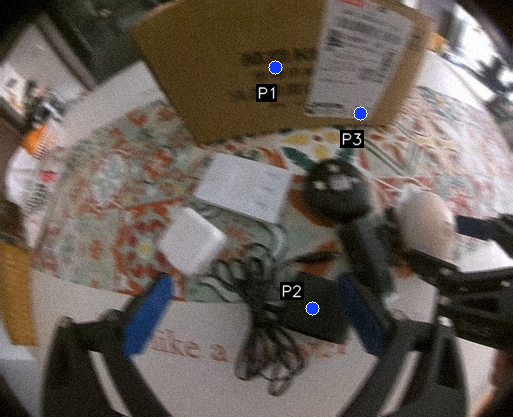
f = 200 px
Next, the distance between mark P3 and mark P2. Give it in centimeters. approximately 18.7 cm
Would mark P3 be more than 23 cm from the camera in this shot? no
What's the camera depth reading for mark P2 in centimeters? approximately 11.7 cm
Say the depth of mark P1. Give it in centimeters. approximately 11.6 cm
